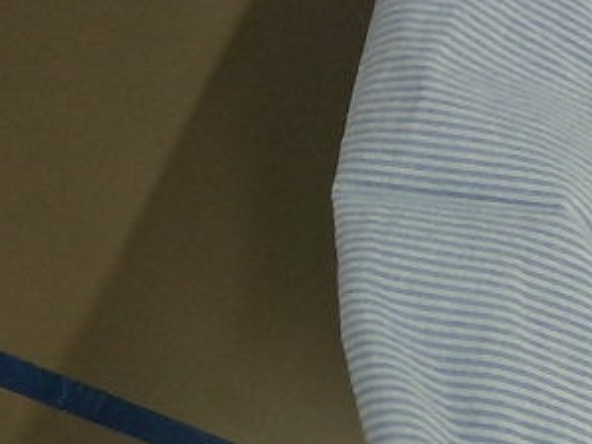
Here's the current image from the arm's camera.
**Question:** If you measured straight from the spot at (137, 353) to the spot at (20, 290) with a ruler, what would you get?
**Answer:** 1.5 in

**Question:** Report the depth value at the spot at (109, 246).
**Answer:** 11.1 in

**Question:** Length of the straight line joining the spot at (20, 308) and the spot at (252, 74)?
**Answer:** 3.8 in

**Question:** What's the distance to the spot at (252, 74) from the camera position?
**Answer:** 11.3 in

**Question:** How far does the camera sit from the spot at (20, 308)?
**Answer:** 11.0 in

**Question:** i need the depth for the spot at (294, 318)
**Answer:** 11.3 in

